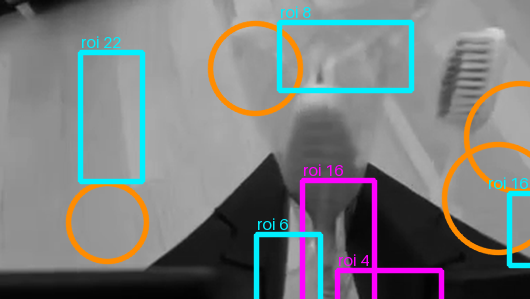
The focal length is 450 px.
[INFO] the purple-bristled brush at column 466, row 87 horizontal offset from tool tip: Right: 51 mm.
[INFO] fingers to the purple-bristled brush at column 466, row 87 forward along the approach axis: 42 mm.
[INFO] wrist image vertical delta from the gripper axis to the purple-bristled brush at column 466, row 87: Up: 8 mm.
